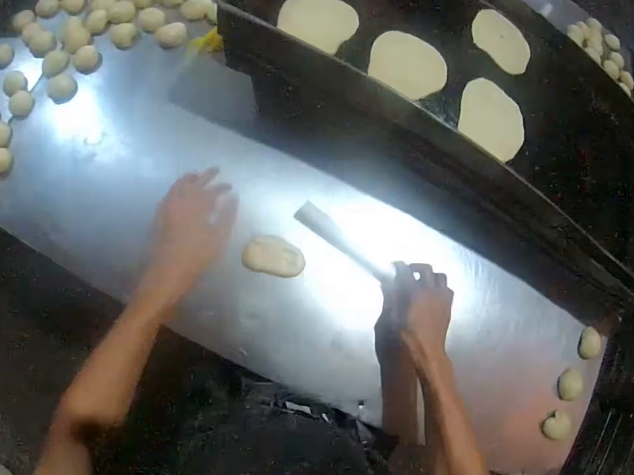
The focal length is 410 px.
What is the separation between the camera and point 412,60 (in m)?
0.527

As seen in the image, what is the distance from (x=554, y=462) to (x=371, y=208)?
578 millimetres

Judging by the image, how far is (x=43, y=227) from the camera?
0.560m

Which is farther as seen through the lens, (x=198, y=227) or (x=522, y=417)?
(x=522, y=417)

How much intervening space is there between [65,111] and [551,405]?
1008mm

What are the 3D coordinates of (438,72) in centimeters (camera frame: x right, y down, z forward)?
(17.6, -23.6, 53.0)

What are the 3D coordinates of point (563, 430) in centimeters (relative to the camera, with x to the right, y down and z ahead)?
(45.9, 33.7, 57.9)

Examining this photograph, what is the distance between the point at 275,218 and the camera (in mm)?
590

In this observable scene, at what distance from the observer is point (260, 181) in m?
0.601

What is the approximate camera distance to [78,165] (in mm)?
580

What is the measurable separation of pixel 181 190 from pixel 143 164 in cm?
14.9

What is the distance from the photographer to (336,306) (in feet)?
1.913

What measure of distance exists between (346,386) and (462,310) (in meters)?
0.223

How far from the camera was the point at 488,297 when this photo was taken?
62.6cm

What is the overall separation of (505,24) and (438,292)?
481mm

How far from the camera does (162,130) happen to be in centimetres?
60.9

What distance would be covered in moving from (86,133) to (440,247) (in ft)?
2.017

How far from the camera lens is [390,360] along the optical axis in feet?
1.815

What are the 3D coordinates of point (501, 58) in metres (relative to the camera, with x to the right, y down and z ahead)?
(0.304, -0.296, 0.569)
